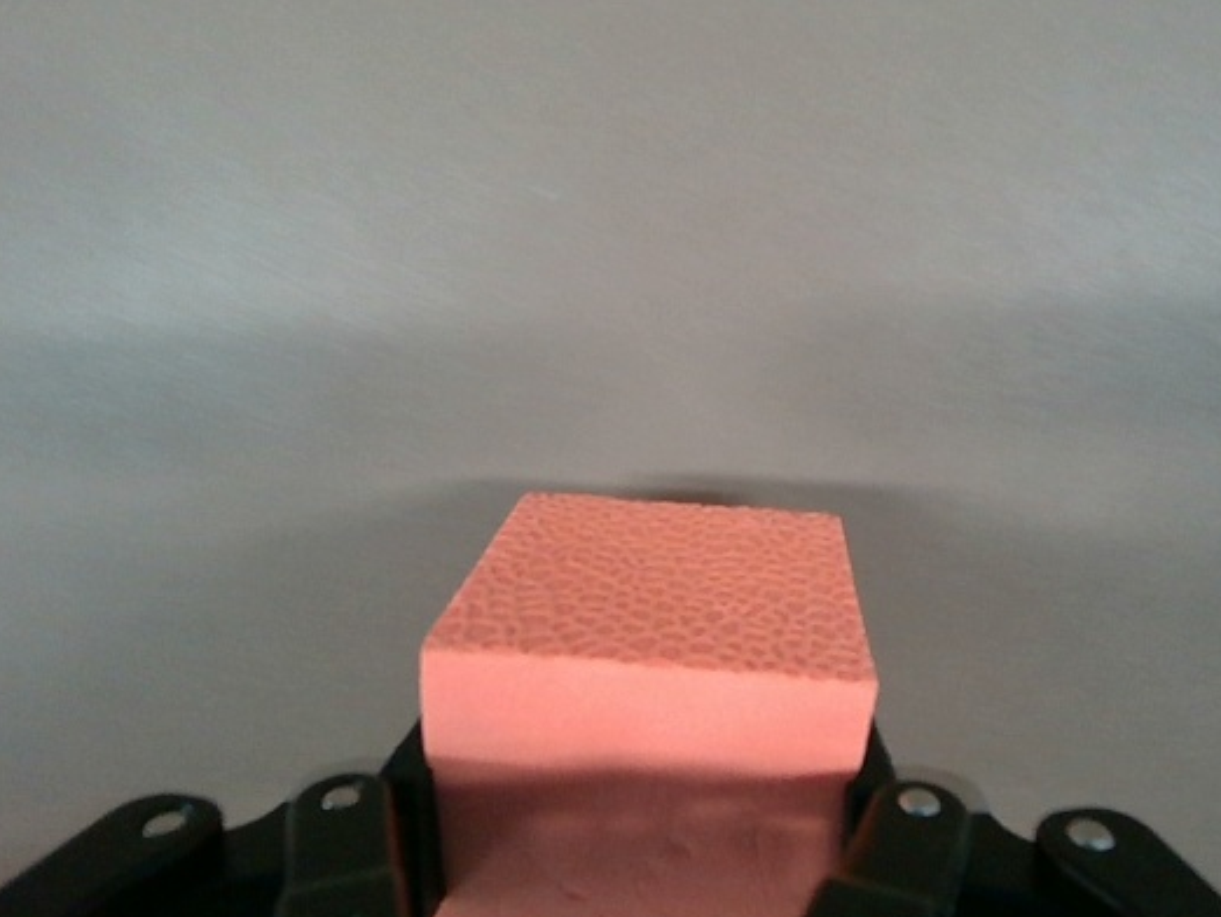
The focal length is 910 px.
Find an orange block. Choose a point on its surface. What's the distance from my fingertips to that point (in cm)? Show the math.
Where the fingertips would meet: pixel (654, 743), depth ≈ 16.4 cm
Orange block: pixel (649, 677), depth ≈ 11.7 cm
Ahead = object depth − fingertip depth = 11.7 − 16.4 = -4.7 cm
Right of the fingertips ≈ 0.2 cm
Down from the fingertips ≈ -2.6 cm
Distance = √(ahead² + right² + down²) = √((-4.7)² + 0.2² + (-2.6)²) = 5.4 cm
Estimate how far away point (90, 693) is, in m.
0.219
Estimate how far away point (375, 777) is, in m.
0.118
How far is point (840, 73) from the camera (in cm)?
20.3
